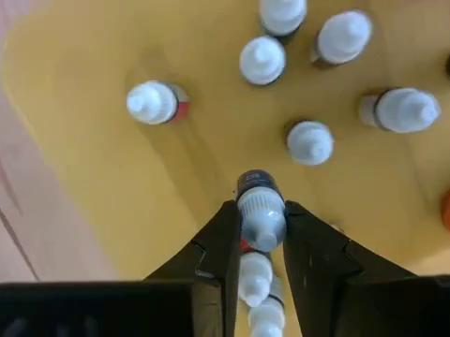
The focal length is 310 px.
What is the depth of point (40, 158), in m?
0.171
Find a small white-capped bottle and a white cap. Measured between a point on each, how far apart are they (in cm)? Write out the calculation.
Small white-capped bottle: at (157, 98), depth: about 12.0 cm
White cap: at (308, 137), depth: about 11.9 cm
Difference across the image: about 6.2 cm
Depth difference = 12.0 - 11.9 = 0.1 cm
Distance = sqrt(difference across the image^2 + depth difference^2) = sqrt(6.2^2 + 0.1^2) = 6.2 cm
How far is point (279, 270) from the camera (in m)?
0.176
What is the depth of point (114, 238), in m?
0.178
